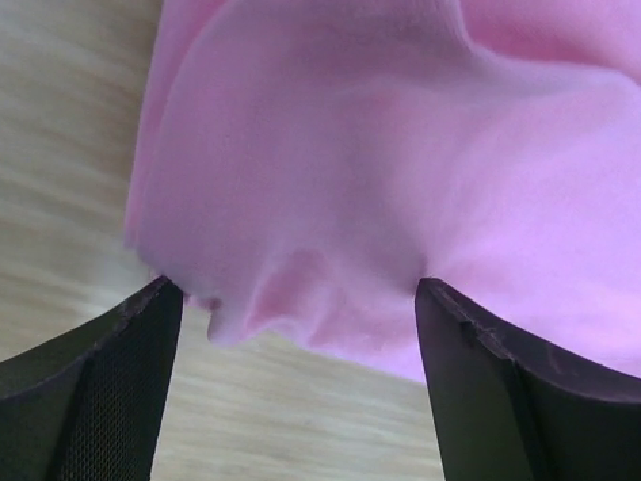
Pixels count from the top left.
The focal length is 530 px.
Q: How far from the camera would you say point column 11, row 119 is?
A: 0.119 metres, roughly.
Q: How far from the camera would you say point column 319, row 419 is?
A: 0.203 metres, roughly.
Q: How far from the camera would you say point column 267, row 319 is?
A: 0.159 metres, roughly.
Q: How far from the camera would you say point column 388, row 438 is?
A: 0.219 metres, roughly.
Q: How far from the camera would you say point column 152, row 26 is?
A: 0.113 metres, roughly.
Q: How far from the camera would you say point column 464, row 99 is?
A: 0.135 metres, roughly.
